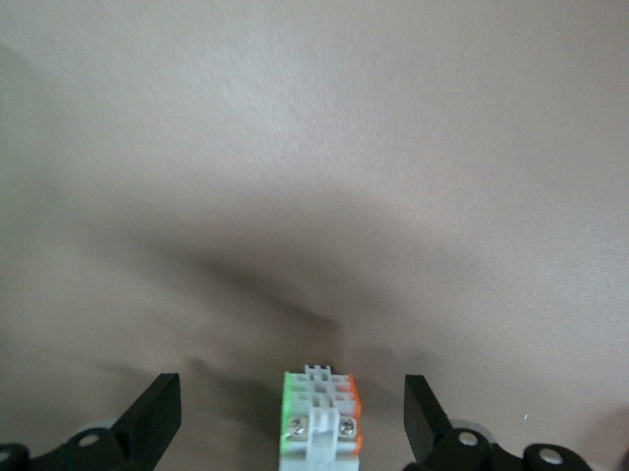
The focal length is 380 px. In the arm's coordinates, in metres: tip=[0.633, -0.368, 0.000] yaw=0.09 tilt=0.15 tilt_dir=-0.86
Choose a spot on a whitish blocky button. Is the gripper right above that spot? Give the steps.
Whitish blocky button: pixel (320, 428)
Where the gripper would land: (293, 383)
Error right in the image ~ 0.010 m
Error up in the image ~ -0.008 m
Image right, in the arm's axes = (cos(yaw), sin(yaw)) = (cos(0.09), sin(0.09)) = (0.996, 0.090)
Image up, in the arm's axes = (-sin(yaw), cos(yaw)) = (-0.090, 0.996)
Move = error right * image right + error up * image up = 0.010 * (0.996, 0.090) + (-0.008) * (-0.090, 0.996) = (0.011, -0.007) m
New position = tip + move = (0.633, -0.368) + (0.011, -0.007) = (0.644, -0.375) m
Distance to move = sqrt(0.011**2 + (-0.007)**2) = 0.013 m
Lined up (within 0.02 m)? 0.013 < 0.02, so yes
